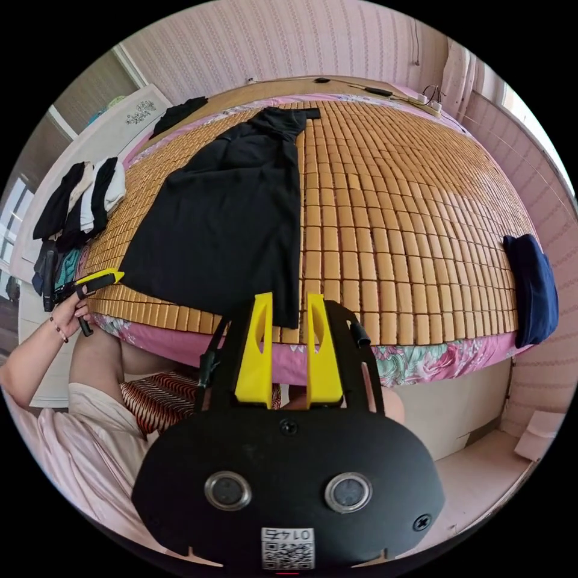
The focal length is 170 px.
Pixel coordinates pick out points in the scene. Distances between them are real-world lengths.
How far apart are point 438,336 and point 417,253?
137mm

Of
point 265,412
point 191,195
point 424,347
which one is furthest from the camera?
point 191,195

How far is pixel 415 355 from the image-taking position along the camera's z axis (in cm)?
20.2

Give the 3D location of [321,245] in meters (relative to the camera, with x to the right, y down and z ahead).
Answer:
(0.052, -0.077, 0.254)

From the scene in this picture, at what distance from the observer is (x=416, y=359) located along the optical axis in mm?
201

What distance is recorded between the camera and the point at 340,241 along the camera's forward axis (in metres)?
0.251

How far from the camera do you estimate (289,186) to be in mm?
287

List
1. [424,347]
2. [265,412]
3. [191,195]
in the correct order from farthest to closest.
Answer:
[191,195] > [424,347] > [265,412]

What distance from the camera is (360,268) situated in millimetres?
237

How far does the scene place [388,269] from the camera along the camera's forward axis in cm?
22.9

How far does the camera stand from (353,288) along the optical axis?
232mm

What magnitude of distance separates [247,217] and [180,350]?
0.901ft

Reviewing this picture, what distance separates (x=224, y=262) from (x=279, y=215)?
12.4 cm

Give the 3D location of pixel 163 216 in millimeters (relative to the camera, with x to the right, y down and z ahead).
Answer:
(-312, -195, 327)

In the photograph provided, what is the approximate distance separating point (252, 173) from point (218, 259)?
208 millimetres

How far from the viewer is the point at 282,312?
23.9cm

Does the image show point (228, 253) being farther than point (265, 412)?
Yes

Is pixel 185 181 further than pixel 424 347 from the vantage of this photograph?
Yes

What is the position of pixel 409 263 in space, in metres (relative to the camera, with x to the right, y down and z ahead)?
(0.194, -0.050, 0.226)

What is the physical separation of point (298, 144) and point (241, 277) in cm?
37.7

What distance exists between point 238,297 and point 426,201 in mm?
410

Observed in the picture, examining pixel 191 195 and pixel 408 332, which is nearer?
pixel 408 332

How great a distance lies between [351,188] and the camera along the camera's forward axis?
10.77 inches
